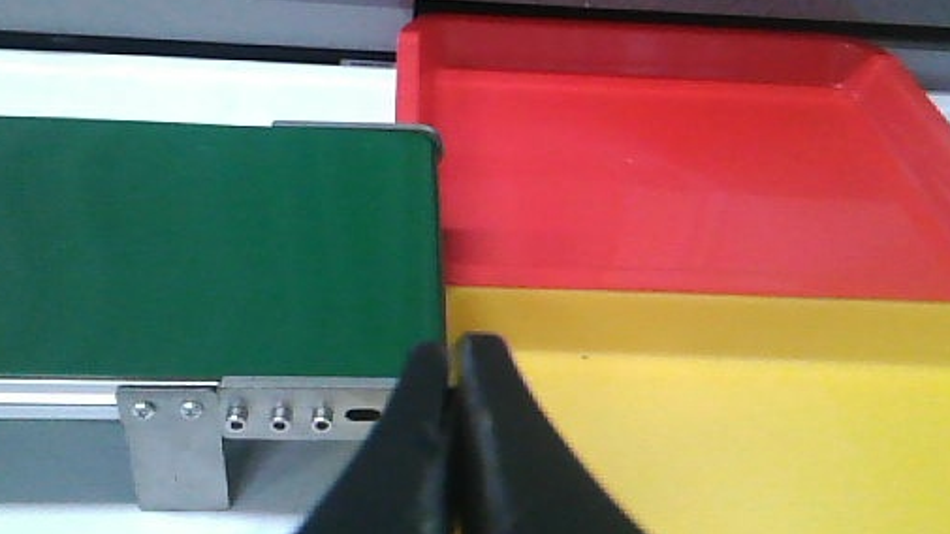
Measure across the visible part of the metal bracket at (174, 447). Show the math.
Actual span ≈ 3.2 cm
Endpoints: (131, 451), (221, 443)
Apparent span = √((221 − 131)² + (451 − 443)²) = 90 px
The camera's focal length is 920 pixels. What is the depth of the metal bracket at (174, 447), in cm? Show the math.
Distance from the camera = focal length × actual span ÷ apparent span = 920 × 3.2 ÷ 90 = 32.7 cm
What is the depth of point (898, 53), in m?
0.624
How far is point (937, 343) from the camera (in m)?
0.425
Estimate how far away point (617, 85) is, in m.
0.614
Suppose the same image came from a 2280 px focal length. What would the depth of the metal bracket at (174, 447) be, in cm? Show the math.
Distance from the camera = focal length × actual span ÷ apparent span = 2280 × 3.2 ÷ 90 = 81.1 cm
